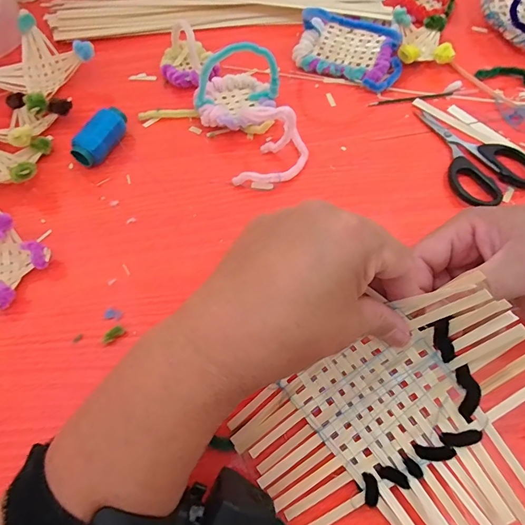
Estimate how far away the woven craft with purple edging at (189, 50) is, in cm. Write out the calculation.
Edge pixels: (188, 23), (167, 82)
Actual span ≈ 5.9 cm
Span in pixels = √((188 − 167)² + (82 − 23)²) = 63 px
Focal length ≈ 390 px
Depth = focal length × actual span ÷ span in pixels = 390 × 5.9 ÷ 63 = 36.5 cm
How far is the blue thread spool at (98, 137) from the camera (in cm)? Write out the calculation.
Edge pixels: (120, 111), (78, 162)
Actual span ≈ 5.6 cm
Span in pixels = √((120 − 78)² + (162 − 111)²) = 66 px
Depth = focal length × actual span ÷ span in pixels = 390 × 5.6 ÷ 66 = 33.1 cm
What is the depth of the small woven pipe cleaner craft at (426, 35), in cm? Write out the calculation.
Edge pixels: (397, 51), (454, 50)
Actual span ≈ 5.5 cm
Span in pixels = √((454 − 397)² + (51 − 50)²) = 57 px
Depth = focal length × actual span ÷ span in pixels = 390 × 5.5 ÷ 57 = 37.6 cm
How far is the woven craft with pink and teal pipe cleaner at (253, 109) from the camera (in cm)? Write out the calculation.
Edge pixels: (222, 48), (273, 188)
Actual span ≈ 12.3 cm
Span in pixels = √((273 − 222)² + (188 − 48)²) = 149 px
Depth = focal length × actual span ÷ span in pixels = 390 × 12.3 ÷ 149 = 32.2 cm
